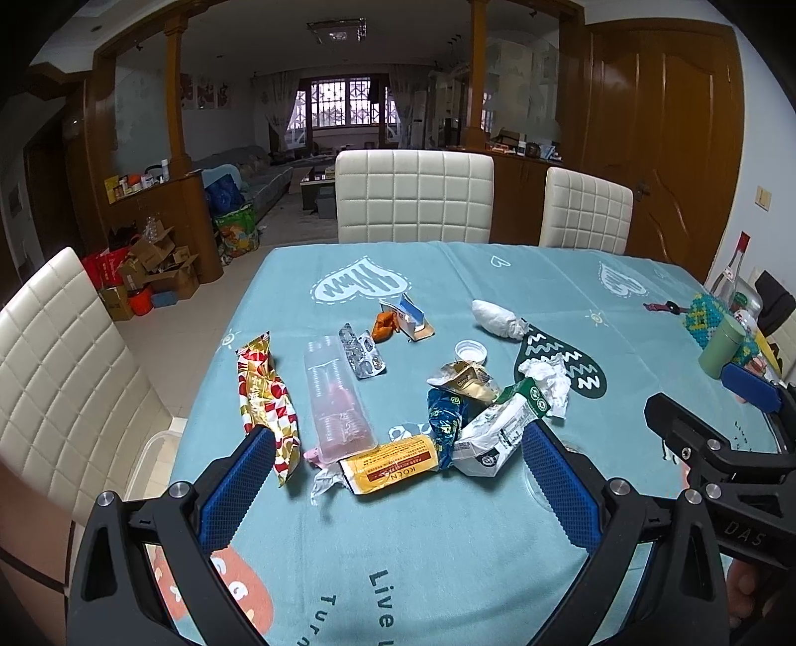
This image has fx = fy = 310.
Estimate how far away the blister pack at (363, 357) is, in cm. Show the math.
Real size: about 7.6 cm
Opposite edges: (347, 323), (373, 377)
Apparent size = sqrt((373 - 347)^2 + (377 - 323)^2) = 60 px
Distance from the camera = focal length * real size / apparent size = 310 * 7.6 / 60 = 39.3 cm
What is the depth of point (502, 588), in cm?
17.5
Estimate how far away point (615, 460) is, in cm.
25.9
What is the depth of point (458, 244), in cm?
65.8
